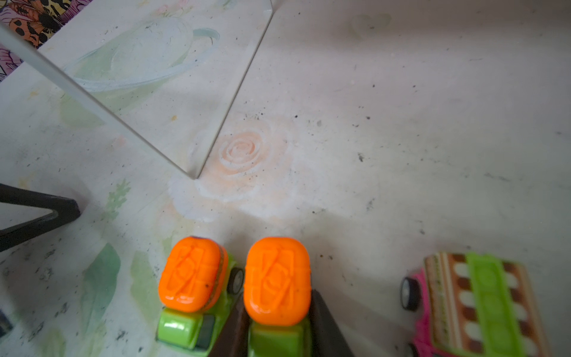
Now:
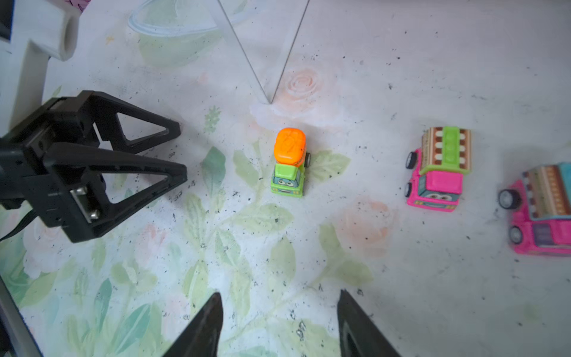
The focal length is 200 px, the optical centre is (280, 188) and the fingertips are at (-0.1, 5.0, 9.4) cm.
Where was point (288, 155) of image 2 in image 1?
[180, 298]
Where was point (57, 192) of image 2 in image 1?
out of view
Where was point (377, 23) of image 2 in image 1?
[337, 76]
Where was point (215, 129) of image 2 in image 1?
[117, 214]
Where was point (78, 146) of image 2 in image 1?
out of view
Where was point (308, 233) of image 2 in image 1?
out of view
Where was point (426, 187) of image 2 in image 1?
out of view
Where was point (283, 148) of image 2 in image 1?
[173, 283]
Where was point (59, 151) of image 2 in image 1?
out of view
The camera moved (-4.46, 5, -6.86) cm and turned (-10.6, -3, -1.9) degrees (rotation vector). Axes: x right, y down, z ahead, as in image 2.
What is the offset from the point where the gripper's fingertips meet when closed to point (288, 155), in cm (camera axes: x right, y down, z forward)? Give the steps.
In image 1: (180, 298)
Lens distortion: small
Without the rotation = (180, 298) rotated by (10.6, 3, 1.9) degrees = (197, 249)
Shift in y = 249 - 155 = 94 px
Pixels from centre = 249 - 188 = 61 px
Depth = (focal length * move down - pixels from centre * move ahead) / shift = (200 * 5 - 61 * (-6.86)) / 94 = (1000 - (-418.46)) / 94 = 1418.46 / 94 = 15.1 cm
Right of the camera ≈ 0.6 cm
Down from the camera ≈ -2.3 cm
From the fingertips = (right, down, depth) - fingertips = (0.6, -2.3, 15.1) - (-0.1, 5.0, 9.4) = (0.7, -7.3, 5.7) cm
If I closed now, would that point be between the fingertips? no
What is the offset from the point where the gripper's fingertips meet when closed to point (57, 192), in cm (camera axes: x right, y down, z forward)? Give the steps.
In image 1: out of view, so can't triangulate
Depth ≈ 12.6 cm
Right of the camera = (x - centre x) * depth / focal length = (57 - 280) * 12.6 / 200 = -14.0 cm
Down from the camera = (y - centre y) * depth / focal length = (192 - 188) * 12.6 / 200 = 0.3 cm
From the fingertips = (right, down, depth) - fingertips = (-14.0, 0.3, 12.6) - (-0.1, 5.0, 9.4) = (-13.9, -4.7, 3.2) cm
If I closed now, would that point be between the fingertips? no
